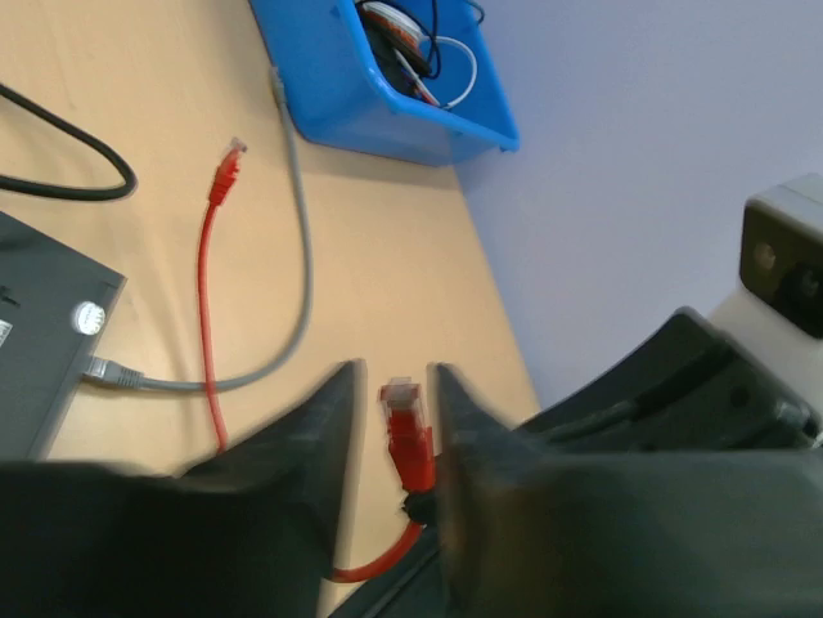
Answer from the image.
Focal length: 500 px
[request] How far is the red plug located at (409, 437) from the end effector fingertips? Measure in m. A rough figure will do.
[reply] 0.02
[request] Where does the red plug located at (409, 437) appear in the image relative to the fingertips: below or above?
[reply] below
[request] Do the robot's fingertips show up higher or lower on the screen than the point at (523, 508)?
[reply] higher
